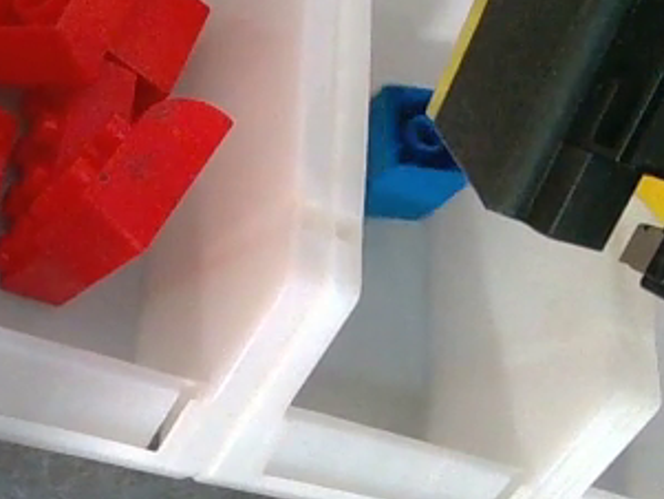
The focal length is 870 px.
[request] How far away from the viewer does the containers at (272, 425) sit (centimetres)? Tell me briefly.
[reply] The camera sees the containers at (272, 425) at a depth of 22.2 cm.
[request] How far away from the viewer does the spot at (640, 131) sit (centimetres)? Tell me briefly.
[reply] The camera sees the spot at (640, 131) at a depth of 18.8 cm.
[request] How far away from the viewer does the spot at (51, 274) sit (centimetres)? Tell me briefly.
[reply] The camera sees the spot at (51, 274) at a depth of 21.8 cm.
